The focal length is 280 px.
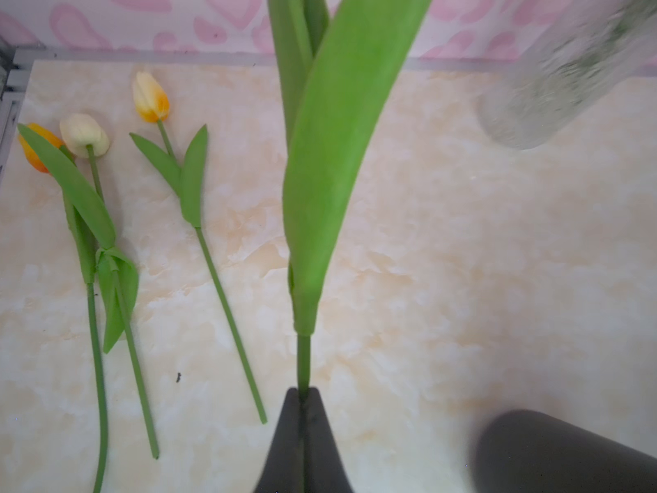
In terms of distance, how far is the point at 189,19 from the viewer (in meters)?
0.298

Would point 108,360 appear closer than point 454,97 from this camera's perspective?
Yes

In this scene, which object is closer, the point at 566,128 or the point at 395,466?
the point at 395,466

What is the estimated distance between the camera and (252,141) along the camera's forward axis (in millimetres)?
295

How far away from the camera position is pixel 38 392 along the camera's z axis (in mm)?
207

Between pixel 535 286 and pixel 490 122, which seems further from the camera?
pixel 490 122

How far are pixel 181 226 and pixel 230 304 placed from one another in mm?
88

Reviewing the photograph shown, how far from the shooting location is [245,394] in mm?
233

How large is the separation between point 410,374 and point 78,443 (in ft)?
0.935

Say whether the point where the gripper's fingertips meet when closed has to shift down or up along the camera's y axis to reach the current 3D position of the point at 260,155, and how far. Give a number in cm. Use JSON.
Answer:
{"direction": "up", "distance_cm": 14.3}

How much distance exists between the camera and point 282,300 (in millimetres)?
259

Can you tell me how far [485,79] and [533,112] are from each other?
89mm

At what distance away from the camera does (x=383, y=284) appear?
278mm

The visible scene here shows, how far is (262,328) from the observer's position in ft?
0.817

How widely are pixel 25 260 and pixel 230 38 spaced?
31.3cm

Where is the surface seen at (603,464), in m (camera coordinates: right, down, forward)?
(0.161, 0.119, 0.180)

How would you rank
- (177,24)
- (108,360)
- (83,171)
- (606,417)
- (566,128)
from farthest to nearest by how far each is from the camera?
(566,128)
(177,24)
(606,417)
(83,171)
(108,360)

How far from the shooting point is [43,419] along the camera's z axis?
203 mm

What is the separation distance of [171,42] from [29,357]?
0.346 metres

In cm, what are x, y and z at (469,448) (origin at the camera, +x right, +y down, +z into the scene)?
(12.1, 16.4, 25.4)

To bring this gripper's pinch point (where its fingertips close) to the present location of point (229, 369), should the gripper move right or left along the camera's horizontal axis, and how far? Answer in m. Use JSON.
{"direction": "left", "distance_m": 0.078}

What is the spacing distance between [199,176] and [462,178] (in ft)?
0.927

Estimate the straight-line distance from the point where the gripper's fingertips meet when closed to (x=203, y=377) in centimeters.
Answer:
17.9

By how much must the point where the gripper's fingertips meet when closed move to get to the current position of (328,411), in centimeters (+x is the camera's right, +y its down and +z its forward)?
(0.9, 8.4, 14.8)

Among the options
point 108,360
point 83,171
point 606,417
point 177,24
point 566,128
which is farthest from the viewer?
point 566,128

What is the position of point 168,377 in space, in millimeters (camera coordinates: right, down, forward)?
(-139, 106, 226)

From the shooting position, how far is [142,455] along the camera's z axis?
0.209m
